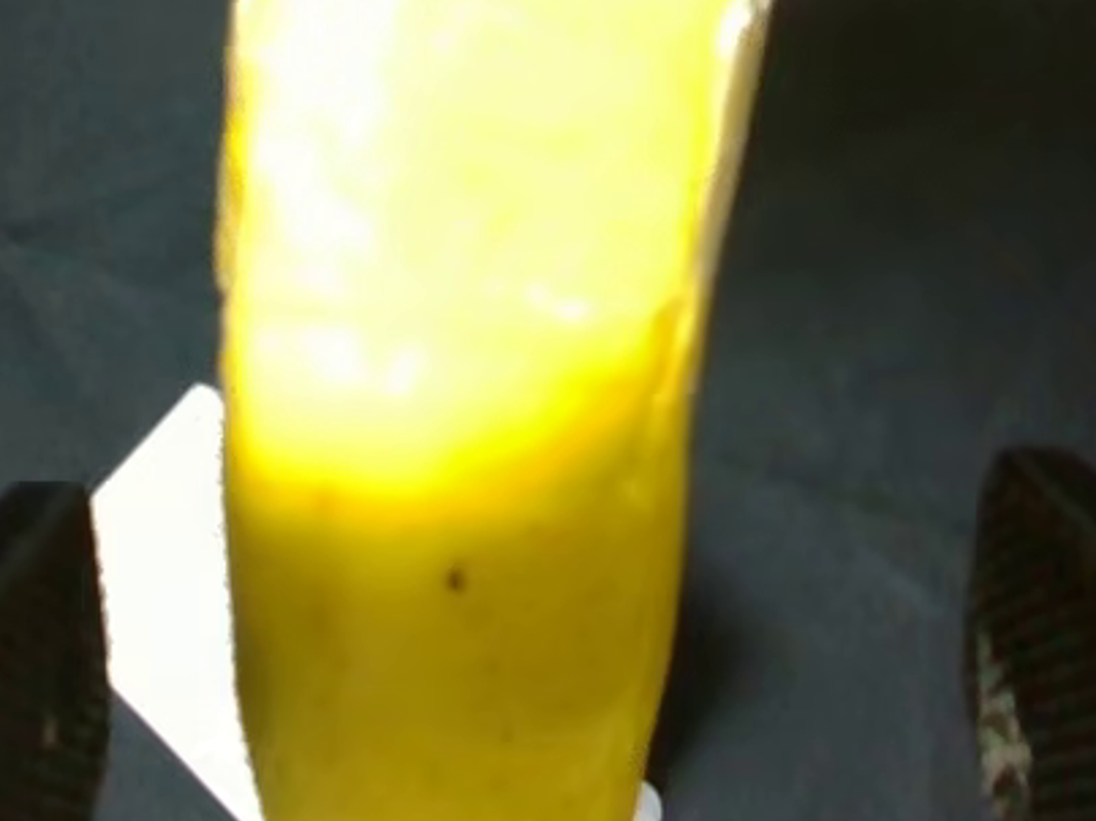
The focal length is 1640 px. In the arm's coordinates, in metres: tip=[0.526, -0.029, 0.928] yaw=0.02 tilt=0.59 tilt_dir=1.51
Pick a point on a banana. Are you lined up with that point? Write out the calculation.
Banana: at (482, 207)
Spot straight below the gripper: (515, 588)
Error right in the image: about -0.005 m
Error up in the image: about 0.022 m
Image right, in the arm's axes = (cos(yaw), sin(yaw)) = (cos(0.02), sin(0.02)) = (1.000, 0.020)
Image up, in the arm's axes = (-sin(yaw), cos(yaw)) = (-0.020, 1.000)
Move = error right * image right + error up * image up = -0.005 * (1.000, 0.020) + 0.022 * (-0.020, 1.000) = (-0.005, 0.022) m
Target = tip + move = (0.526, -0.029) + (-0.005, 0.022) = (0.521, -0.007) m
Length of the move = sqrt((-0.005)^2 + 0.022^2) = 0.023 m
Lined up (within 0.02 m)? 0.023 >= 0.02, so no
